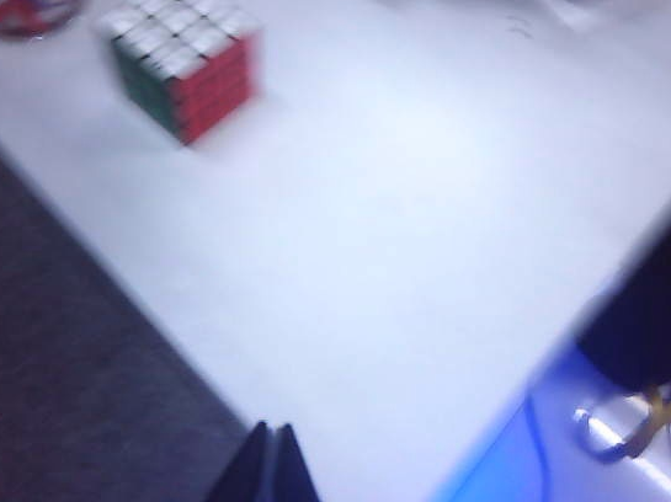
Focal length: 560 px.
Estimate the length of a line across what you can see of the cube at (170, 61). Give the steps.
True size: about 7.7 cm
Opposite edges: (128, 94), (239, 8)
Size in the image = sqrt((239 - 128)^2 + (94 - 8)^2) = 140 px
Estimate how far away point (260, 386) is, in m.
0.252
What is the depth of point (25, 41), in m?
0.335
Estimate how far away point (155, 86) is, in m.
0.277
